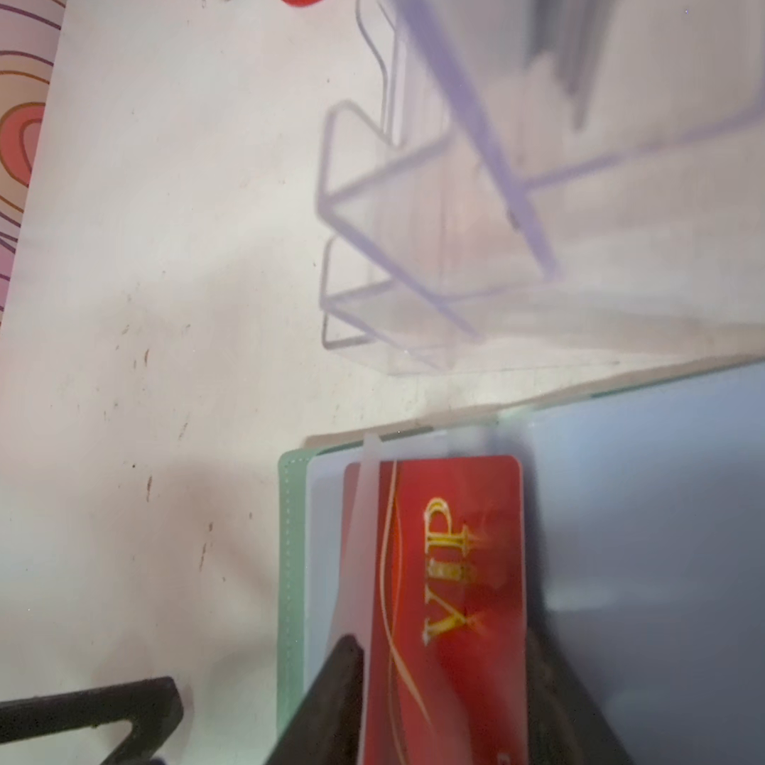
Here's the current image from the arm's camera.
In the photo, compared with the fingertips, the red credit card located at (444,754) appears lower.
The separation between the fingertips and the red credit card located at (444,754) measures 1.5 cm.
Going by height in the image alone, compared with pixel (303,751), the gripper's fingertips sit higher.
